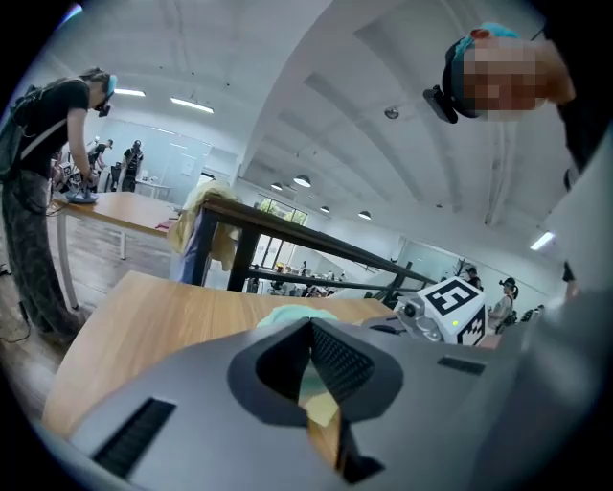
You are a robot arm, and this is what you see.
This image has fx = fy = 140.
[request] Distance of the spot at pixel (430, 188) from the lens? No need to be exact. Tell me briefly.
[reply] Relative to the camera, the spot at pixel (430, 188) sits at a depth of 3.51 metres.
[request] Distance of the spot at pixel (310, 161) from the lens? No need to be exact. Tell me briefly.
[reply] Relative to the camera, the spot at pixel (310, 161) sits at a depth of 4.76 metres.
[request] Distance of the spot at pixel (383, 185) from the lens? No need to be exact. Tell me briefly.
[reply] Relative to the camera, the spot at pixel (383, 185) sits at a depth of 4.71 metres.
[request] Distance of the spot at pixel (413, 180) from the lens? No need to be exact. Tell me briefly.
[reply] Relative to the camera, the spot at pixel (413, 180) sits at a depth of 3.66 metres.
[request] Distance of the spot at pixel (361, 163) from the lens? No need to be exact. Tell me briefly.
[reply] Relative to the camera, the spot at pixel (361, 163) sits at a depth of 4.04 metres.
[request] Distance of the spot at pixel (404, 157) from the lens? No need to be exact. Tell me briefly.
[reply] Relative to the camera, the spot at pixel (404, 157) sits at a depth of 2.97 metres.
